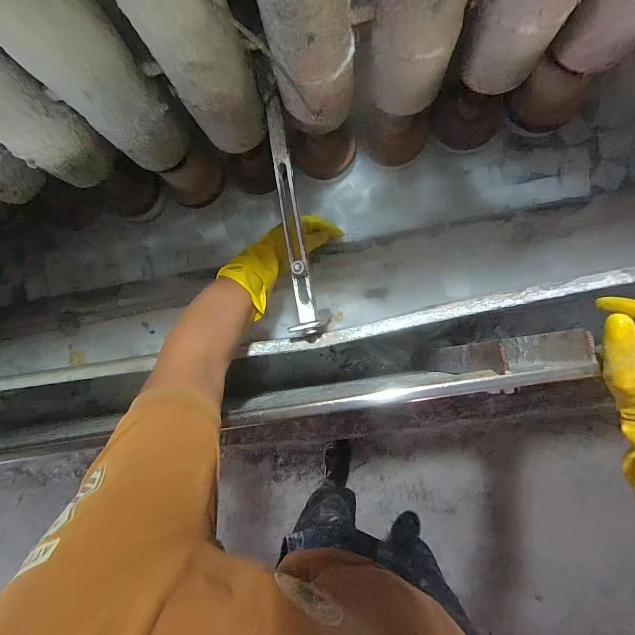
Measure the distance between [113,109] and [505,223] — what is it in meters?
0.639

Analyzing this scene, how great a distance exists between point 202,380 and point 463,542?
1335 mm

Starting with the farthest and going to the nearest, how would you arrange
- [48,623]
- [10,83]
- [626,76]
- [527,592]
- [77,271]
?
[527,592] > [77,271] > [626,76] > [10,83] > [48,623]

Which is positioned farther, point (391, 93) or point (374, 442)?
point (374, 442)

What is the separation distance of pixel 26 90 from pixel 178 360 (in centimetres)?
37.2

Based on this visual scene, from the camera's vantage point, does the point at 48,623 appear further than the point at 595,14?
No

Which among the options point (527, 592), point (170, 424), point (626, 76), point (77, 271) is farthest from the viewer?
point (527, 592)

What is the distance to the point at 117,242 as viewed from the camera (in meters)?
0.621

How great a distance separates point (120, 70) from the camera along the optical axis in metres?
0.346

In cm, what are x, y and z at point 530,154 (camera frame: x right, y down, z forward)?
(38.8, -29.7, 55.8)

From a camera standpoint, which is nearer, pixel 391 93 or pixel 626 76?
pixel 391 93

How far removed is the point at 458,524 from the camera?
117.0cm

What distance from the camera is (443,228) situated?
1.904 feet

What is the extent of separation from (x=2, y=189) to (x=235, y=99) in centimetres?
39.8

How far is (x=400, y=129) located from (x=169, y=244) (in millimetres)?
495

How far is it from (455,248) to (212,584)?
0.593 meters

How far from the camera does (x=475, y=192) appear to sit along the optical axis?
56.9 centimetres

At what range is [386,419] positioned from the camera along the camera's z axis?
3.812 ft

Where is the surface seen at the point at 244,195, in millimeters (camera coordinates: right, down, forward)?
(-147, -247, 619)

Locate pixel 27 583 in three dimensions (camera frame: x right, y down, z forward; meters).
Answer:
(-0.166, 0.153, 0.176)

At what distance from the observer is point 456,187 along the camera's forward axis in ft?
1.868

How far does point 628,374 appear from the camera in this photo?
30.5cm

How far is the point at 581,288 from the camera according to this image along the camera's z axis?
42.9cm
